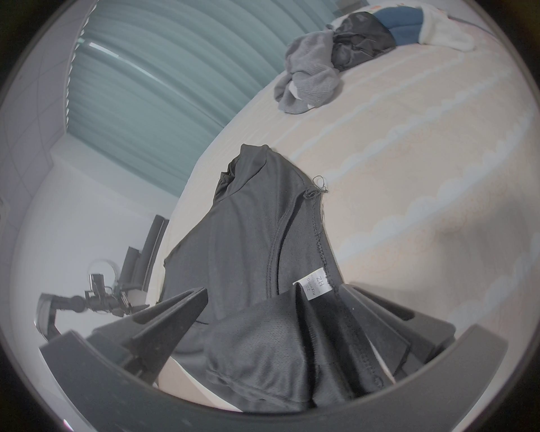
Which has the larger distance to the camera, pixel (197, 123) or pixel (154, 279)? -> Pixel (197, 123).
From where the camera is, is pixel (233, 111) the more distant one compared to pixel (313, 271)? -> Yep.
Estimate the true distance between pixel (313, 271) and pixel (396, 203). No need to be exact. -> 9 centimeters.
Find the depth of pixel (354, 213). No need to be exact. -> 11 centimeters.
Quick one: depth of pixel (396, 203)? No need to be exact. -> 9 centimeters.
Depth of pixel (252, 147) from the viewer? No need to be exact. -> 31 centimeters.
Based on this photo, what's the distance between pixel (252, 147) and pixel (197, 123)? No need to be exact. -> 154 centimeters.
